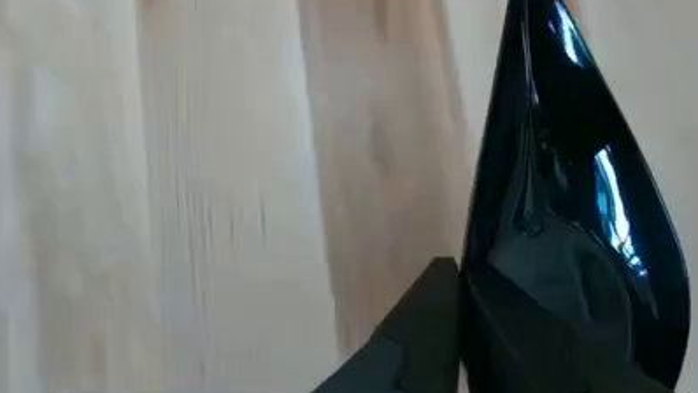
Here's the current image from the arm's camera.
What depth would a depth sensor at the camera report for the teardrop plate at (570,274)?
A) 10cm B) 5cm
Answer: A
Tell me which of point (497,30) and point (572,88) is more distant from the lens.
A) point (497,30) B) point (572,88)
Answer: A
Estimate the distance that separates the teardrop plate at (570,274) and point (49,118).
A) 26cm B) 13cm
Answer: B
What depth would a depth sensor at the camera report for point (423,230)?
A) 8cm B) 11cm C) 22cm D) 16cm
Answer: D
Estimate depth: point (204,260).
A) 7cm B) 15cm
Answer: B
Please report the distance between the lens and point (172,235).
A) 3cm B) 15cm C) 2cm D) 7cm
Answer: B
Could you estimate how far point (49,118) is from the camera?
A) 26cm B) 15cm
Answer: B
